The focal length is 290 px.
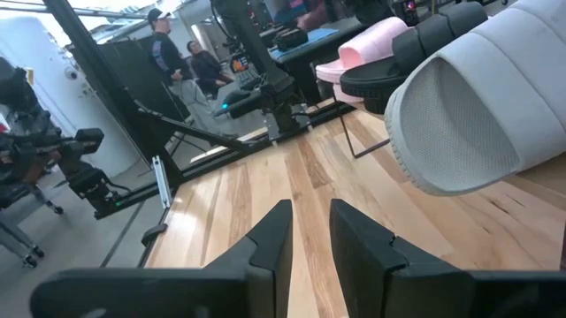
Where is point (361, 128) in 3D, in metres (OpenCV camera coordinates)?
(0.185, -0.076, 0.686)

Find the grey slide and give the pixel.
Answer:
(478,105)

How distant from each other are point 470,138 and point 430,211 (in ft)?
0.74

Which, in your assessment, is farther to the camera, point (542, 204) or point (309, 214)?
point (309, 214)

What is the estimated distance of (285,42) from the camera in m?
1.22

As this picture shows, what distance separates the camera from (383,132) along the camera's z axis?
2.058 ft

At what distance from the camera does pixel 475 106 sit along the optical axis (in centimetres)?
19.5

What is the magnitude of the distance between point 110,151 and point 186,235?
381.7 centimetres

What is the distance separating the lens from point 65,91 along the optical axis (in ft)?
11.33

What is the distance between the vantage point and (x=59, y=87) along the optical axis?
341.9 cm

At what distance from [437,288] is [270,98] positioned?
0.73 m

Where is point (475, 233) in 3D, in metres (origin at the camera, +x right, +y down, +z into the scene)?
(0.229, 0.088, 0.340)

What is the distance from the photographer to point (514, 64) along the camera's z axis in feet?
0.56

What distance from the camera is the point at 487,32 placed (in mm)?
181

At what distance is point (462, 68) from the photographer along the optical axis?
0.591 feet

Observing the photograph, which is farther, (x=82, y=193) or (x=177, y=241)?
(x=82, y=193)

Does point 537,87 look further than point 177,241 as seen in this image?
No

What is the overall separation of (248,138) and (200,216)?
328mm
